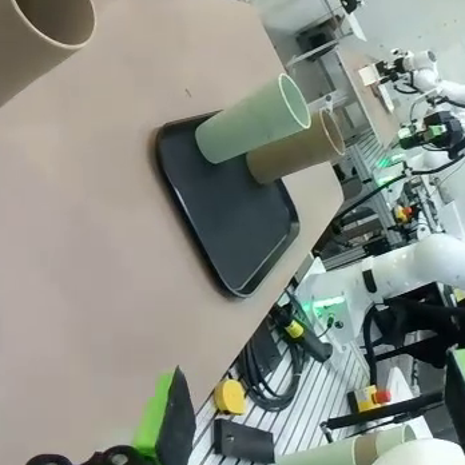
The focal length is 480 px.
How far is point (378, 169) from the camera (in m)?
2.851
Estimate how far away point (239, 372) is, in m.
0.814
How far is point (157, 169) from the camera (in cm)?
59.8
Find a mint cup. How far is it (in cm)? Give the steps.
Location: (270, 115)
Edges: (203, 156), (303, 96)
Size in pixels = √((303 − 203)² + (156 − 96)²) = 117 px
Actual size ≈ 17.3 cm
Distance from the camera = focal length × actual size / size in pixels = 480 × 17.3 / 117 = 71.0 cm
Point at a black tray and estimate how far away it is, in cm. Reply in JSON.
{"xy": [241, 222], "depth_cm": 74.0}
